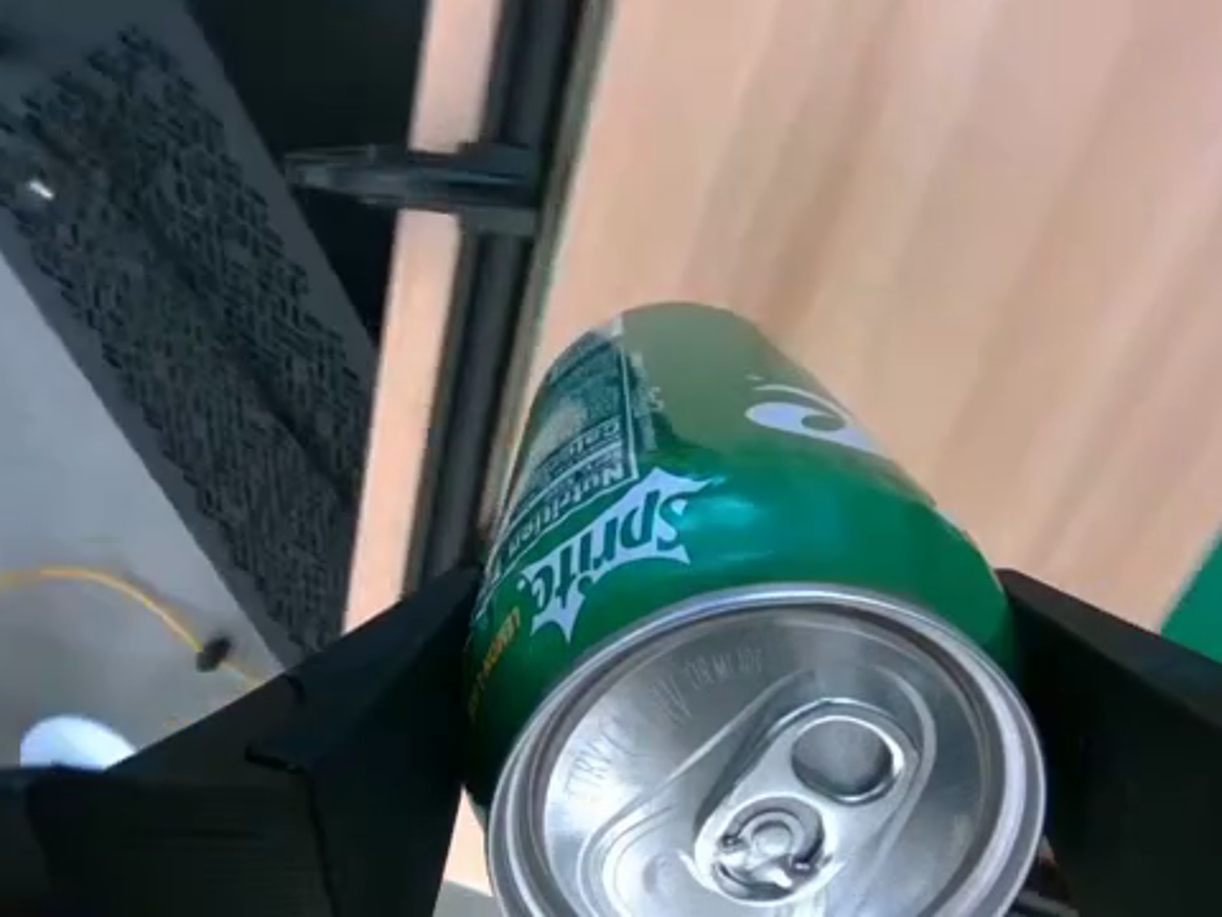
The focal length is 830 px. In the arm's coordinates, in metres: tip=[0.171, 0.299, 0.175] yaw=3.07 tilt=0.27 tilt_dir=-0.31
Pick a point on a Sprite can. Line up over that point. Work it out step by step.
Sprite can: at (726, 635)
Going straight down, the gripper lands at: (735, 610)
Gap right in the image: about 0.005 m
Gap up in the image: about 0.014 m, ignoring height (the point only appears below the landing spot because of the viewpoint)
Image right, in the arm's axes = (cos(yaw), sin(yaw)) = (cos(3.07), sin(3.07)) = (-0.997, 0.072)
Image up, in the arm's axes = (-sin(yaw), cos(yaw)) = (-0.072, -0.997)
Move = gap right * image right + gap up * image up = 0.005 * (-0.997, 0.072) + 0.014 * (-0.072, -0.997) = (-0.006, -0.014) m
Goal = tip + move = (0.171, 0.299) + (-0.006, -0.014) = (0.165, 0.285) m
Length of the move = sqrt((-0.006)^2 + (-0.014)^2) = 0.015 m
Lined up to begin with (within 0.02 m)? 0.015 < 0.02, so yes
